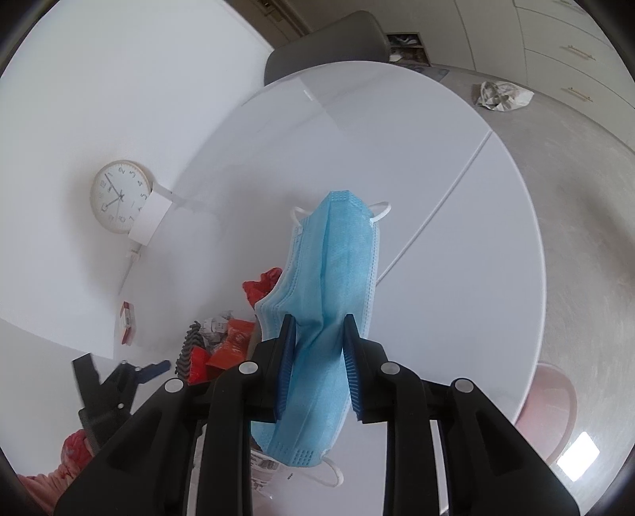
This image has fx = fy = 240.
Checking: how far is pixel (239, 342) from my camera right now?
approximately 248mm
Not the pixel distance, the real one: how far is pixel (348, 78) from pixel (241, 164)?
approximately 310mm
What depth would a depth sensor at the camera report for pixel (478, 175)?
approximately 218mm
